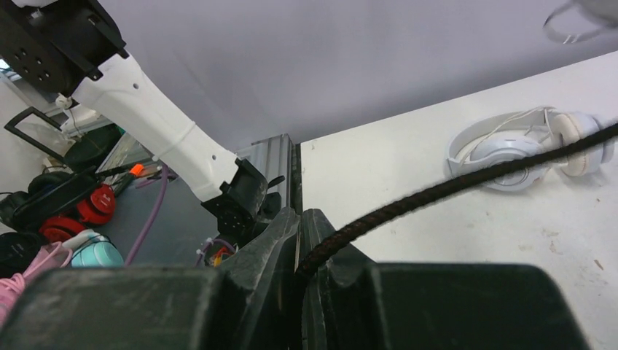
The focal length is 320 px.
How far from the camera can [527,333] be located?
0.098ft

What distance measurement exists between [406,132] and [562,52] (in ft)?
1.165

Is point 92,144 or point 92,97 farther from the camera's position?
point 92,144

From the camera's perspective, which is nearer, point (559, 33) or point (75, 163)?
point (559, 33)

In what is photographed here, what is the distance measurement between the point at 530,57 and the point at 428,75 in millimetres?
204

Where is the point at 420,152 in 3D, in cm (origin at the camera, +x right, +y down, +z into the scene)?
(20.5, -4.0, 56.7)

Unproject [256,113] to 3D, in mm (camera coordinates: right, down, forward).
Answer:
(-113, -136, 707)

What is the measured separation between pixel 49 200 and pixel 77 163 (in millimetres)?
1118

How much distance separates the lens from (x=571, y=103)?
533 mm

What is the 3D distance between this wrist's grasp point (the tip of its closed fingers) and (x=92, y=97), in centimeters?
31.3

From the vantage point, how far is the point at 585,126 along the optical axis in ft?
1.314

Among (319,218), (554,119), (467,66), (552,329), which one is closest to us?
(552,329)

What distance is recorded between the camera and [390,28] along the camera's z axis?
23.27 inches

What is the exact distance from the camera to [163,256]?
582 mm

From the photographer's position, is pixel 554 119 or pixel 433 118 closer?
pixel 554 119

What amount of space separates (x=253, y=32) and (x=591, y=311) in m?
0.626

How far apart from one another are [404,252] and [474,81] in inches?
17.17

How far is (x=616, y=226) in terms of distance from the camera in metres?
0.374

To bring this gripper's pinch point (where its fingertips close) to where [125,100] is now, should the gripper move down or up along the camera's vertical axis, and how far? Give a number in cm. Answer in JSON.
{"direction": "up", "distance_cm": 9.9}

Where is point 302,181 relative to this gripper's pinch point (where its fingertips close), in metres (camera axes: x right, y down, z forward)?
(-0.004, -0.005, 0.467)

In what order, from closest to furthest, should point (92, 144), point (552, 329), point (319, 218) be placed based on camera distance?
point (552, 329)
point (319, 218)
point (92, 144)

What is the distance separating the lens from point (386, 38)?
0.603 m

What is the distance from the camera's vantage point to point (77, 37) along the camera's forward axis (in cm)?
31.8

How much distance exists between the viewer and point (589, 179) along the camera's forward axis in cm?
42.6

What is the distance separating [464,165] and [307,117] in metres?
0.364

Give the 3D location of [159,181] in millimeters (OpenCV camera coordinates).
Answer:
(-359, 18, 772)

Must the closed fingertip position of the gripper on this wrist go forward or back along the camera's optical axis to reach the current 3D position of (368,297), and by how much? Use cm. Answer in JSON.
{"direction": "back", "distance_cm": 11.2}
